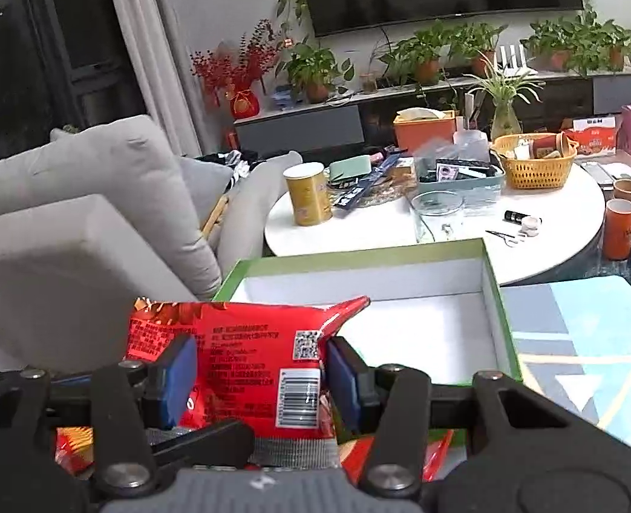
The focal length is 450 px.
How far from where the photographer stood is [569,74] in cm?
204.5

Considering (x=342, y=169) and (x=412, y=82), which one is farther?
(x=412, y=82)

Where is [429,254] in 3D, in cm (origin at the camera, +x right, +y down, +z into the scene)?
(12.0, -0.1, 46.2)

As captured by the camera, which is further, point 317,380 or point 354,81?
point 354,81

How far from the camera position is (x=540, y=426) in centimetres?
7.6

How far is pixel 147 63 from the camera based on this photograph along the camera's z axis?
2.050 m

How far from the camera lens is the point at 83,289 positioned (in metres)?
0.553

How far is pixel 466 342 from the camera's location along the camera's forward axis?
1.350 ft

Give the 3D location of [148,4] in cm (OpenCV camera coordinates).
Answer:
(-83.8, -131.7, 195.9)

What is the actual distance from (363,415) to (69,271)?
525 millimetres

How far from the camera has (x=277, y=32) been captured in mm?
2264

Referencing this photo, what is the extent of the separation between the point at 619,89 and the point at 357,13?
1561mm

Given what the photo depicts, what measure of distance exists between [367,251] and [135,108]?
2.151 m

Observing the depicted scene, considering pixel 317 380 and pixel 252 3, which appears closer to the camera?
pixel 317 380

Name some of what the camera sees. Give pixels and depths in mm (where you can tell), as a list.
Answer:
- yellow woven basket (536, 163): 835 mm
- grey sofa (43, 223): 493 mm
- yellow canister (309, 193): 928 mm
- round white bench (557, 229): 734 mm
- clear glass container (436, 214)
- pale blue patterned cloth (617, 350): 341 mm

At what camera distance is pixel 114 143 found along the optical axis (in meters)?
0.546

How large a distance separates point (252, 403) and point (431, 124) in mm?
1165

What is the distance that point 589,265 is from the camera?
730 millimetres
